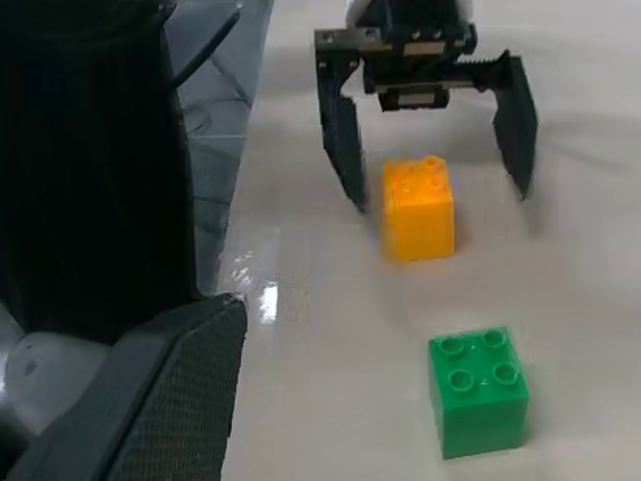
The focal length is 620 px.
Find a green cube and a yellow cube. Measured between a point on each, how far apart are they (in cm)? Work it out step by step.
Green cube: pixel (479, 396), depth ≈ 19.9 cm
Yellow cube: pixel (417, 226), depth ≈ 27.4 cm
Difference in the image plane ≈ 6.0 cm
Depth difference = 27.4 − 19.9 = 7.5 cm
Straight-line distance = √(difference in the image plane² + depth difference²) = √(6.0² + 7.5²) = 9.6 cm
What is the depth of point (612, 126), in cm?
35.4
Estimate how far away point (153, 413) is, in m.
0.064
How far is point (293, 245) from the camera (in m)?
0.301
